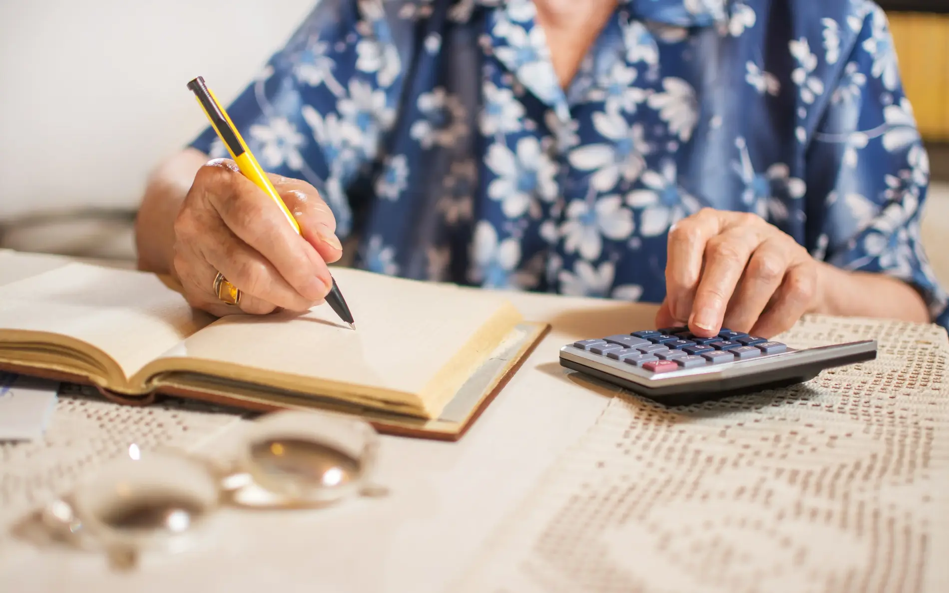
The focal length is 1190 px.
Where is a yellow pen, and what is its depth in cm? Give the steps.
Location: (254, 172)
Opposite edges: (194, 80), (355, 328)
Span in pixels = √((355 − 194)² + (328 − 80)²) = 296 px
Physical span ≈ 14.5 cm
Depth = focal length × physical span ÷ span in pixels = 1190 × 14.5 ÷ 296 = 58.3 cm
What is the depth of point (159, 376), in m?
0.523
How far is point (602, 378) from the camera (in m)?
0.550
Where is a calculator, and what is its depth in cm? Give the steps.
Location: (702, 362)
Opposite edges: (560, 362), (876, 353)
Span in pixels = √((876 − 560)² + (362 − 353)²) = 316 px
Physical span ≈ 14.0 cm
Depth = focal length × physical span ÷ span in pixels = 1190 × 14.0 ÷ 316 = 52.7 cm
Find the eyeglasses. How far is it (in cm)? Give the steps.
Location: (209, 486)
Opposite edges: (47, 528), (377, 443)
Span in pixels = √((377 − 47)² + (528 − 443)²) = 341 px
Physical span ≈ 12.5 cm
Depth = focal length × physical span ÷ span in pixels = 1190 × 12.5 ÷ 341 = 43.6 cm
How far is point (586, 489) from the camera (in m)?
0.455
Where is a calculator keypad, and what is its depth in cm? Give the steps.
Location: (680, 348)
Opposite edges: (573, 344), (786, 348)
Span in pixels = √((786 − 573)² + (348 − 344)²) = 213 px
Physical span ≈ 9.7 cm
Depth = focal length × physical span ÷ span in pixels = 1190 × 9.7 ÷ 213 = 54.2 cm
